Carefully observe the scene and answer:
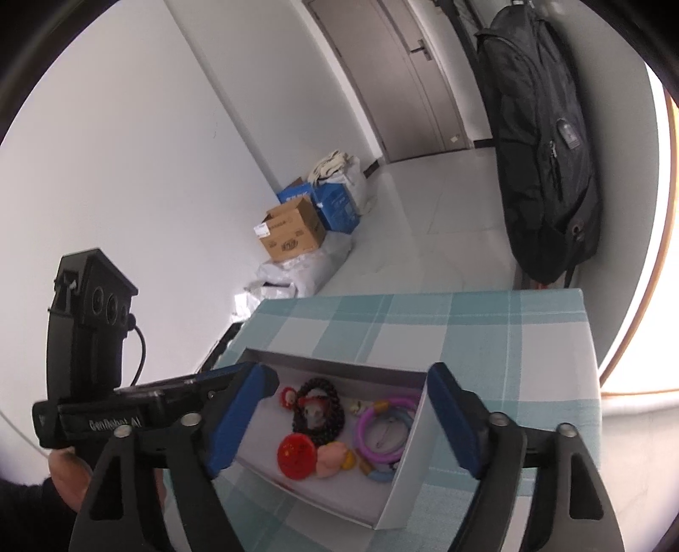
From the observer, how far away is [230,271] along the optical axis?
112.8 cm

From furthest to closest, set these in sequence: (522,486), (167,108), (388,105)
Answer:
(388,105) → (167,108) → (522,486)

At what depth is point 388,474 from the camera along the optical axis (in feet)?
0.502

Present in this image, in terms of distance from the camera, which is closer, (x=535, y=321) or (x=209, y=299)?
(x=535, y=321)

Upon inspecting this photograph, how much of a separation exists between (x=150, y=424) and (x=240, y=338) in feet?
0.972

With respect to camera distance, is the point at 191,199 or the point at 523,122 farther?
the point at 191,199

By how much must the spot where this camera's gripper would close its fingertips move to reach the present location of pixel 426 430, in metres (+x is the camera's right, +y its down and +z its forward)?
(0.047, 0.044, 0.007)

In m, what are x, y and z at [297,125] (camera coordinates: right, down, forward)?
(-0.324, -1.124, 1.449)

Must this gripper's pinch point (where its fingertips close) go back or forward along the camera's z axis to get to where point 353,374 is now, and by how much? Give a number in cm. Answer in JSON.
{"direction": "forward", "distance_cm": 5.4}

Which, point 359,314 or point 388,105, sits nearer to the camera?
point 359,314

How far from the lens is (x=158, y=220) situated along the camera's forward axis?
0.828m

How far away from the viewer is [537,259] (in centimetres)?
34.3

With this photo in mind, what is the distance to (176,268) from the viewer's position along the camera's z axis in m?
0.912

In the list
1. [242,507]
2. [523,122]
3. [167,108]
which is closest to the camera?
[242,507]

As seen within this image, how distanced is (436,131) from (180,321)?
235.7 centimetres

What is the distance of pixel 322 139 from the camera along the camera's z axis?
1664 millimetres

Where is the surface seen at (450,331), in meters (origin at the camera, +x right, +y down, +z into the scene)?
(0.098, 0.034, 0.230)

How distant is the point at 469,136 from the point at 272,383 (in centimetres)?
244.3

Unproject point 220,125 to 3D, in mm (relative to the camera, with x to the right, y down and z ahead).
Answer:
(-623, -839, 982)

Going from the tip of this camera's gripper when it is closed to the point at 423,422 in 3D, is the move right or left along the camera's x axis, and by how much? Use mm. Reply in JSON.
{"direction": "right", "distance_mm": 43}

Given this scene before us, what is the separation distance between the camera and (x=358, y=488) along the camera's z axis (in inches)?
6.09

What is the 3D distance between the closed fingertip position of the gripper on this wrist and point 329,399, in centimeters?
8.6

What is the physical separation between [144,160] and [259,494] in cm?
117.7

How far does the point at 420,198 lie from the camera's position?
4.815 feet

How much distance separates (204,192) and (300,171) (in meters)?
0.702

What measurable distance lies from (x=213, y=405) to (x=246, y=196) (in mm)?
1299

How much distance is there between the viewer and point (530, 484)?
0.102 meters
